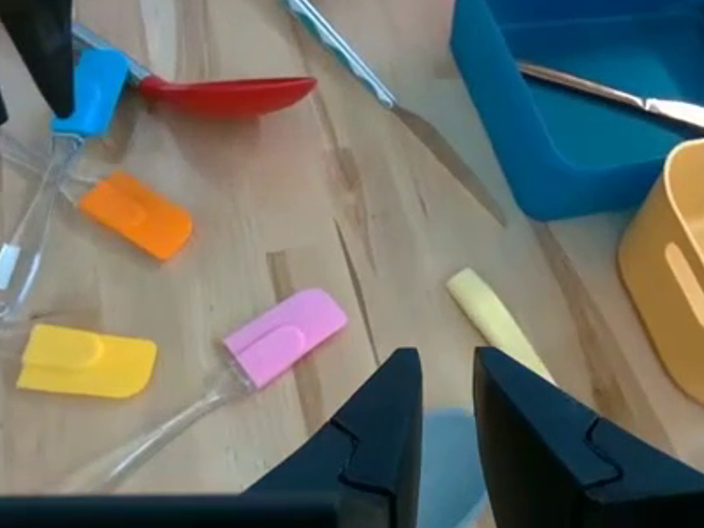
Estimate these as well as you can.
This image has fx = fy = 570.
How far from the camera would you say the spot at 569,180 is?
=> 30.0 centimeters.
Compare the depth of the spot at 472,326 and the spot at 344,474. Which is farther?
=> The spot at 472,326.
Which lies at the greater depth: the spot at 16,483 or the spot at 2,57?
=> The spot at 2,57.
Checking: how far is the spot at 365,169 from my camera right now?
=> 36.2 centimeters.
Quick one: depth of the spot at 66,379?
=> 28.5 centimeters.
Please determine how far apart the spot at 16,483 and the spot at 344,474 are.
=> 26.4 centimeters.
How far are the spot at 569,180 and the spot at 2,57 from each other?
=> 34.9 centimeters.
